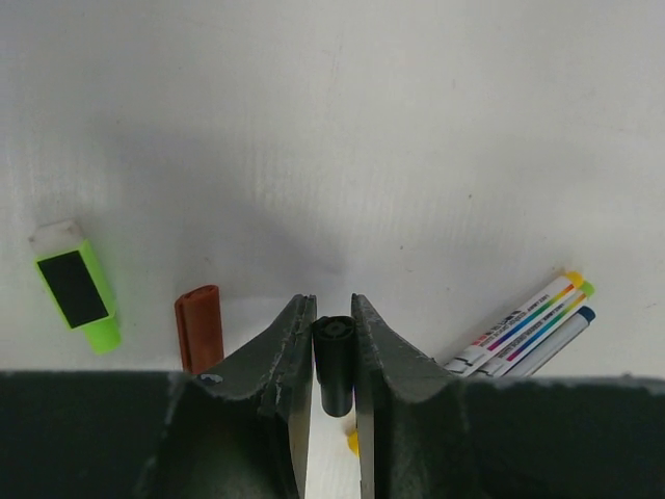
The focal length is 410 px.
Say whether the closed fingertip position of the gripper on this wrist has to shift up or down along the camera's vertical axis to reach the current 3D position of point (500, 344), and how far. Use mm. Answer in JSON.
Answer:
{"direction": "down", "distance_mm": 25}

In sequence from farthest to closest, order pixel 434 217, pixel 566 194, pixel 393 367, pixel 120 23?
pixel 566 194 → pixel 434 217 → pixel 120 23 → pixel 393 367

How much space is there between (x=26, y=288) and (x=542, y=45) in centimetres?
21.1

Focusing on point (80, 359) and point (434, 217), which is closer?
point (80, 359)

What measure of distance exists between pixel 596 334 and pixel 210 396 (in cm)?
25.8

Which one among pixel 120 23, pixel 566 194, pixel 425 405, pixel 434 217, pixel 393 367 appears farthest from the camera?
pixel 566 194

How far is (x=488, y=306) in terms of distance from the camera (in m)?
0.195

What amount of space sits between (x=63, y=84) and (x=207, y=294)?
2.86 inches

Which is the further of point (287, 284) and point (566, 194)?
point (566, 194)

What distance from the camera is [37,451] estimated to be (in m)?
0.030

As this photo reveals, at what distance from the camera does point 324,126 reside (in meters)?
0.143

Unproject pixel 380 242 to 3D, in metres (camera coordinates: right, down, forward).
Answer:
(0.019, -0.004, 0.164)

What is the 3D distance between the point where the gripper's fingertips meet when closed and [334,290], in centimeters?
1.2

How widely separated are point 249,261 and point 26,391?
113 mm

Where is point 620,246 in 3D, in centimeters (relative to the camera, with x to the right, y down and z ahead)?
(15.9, -0.4, 22.2)

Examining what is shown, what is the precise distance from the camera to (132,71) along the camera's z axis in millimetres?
118

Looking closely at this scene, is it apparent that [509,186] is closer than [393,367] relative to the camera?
No

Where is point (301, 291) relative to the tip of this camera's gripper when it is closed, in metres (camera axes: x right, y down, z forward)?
(-0.012, -0.004, 0.007)

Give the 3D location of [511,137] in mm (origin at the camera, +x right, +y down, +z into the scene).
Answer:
(77, -50, 175)

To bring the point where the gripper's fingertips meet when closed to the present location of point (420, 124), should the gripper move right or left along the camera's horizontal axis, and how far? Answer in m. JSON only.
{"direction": "right", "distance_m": 0.034}

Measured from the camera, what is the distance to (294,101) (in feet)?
0.450

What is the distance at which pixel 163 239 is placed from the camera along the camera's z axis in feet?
0.435

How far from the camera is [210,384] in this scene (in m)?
0.069

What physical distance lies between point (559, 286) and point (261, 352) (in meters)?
0.170

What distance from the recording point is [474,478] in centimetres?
2.9

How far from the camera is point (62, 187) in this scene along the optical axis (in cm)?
11.8
